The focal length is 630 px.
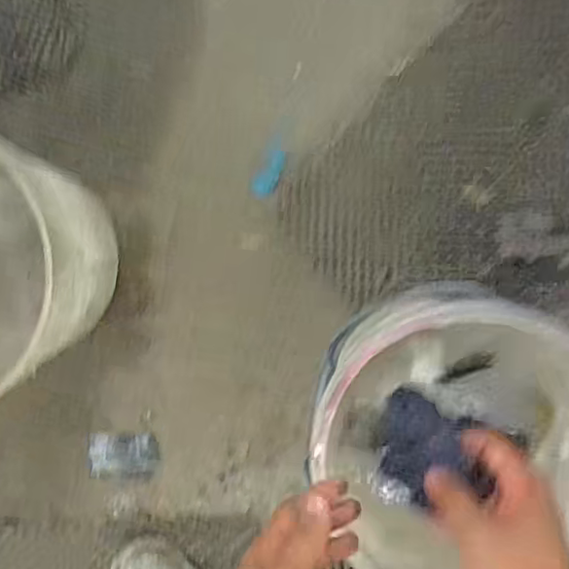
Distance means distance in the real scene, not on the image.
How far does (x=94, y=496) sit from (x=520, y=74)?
848 millimetres

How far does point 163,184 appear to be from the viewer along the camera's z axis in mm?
899

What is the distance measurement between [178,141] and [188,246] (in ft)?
0.488

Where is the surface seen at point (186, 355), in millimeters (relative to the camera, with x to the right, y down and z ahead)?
(-140, 101, 902)

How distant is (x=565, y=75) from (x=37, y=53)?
73.4 cm

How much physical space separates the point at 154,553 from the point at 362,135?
64.9cm

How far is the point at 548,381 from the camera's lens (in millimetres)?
739

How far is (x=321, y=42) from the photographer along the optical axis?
34.57 inches

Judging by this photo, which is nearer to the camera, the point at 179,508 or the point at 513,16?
the point at 513,16

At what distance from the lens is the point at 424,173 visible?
34.33 inches

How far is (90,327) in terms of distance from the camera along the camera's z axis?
0.904 m

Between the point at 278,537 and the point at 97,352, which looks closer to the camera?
the point at 278,537

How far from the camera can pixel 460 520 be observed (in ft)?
1.354

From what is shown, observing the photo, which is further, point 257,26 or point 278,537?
point 257,26

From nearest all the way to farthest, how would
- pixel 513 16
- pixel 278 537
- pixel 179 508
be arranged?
pixel 278 537 → pixel 513 16 → pixel 179 508

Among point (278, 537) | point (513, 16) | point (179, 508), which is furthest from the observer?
point (179, 508)

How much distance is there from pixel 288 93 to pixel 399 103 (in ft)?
0.502

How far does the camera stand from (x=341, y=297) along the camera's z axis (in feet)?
2.921

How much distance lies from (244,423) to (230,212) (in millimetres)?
308

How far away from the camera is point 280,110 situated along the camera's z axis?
870 millimetres

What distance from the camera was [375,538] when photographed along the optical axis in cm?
63.0

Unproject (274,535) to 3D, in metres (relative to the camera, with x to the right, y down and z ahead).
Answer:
(-0.007, 0.168, 0.423)

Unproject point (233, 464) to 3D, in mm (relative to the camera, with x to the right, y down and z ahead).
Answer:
(-75, 267, 936)
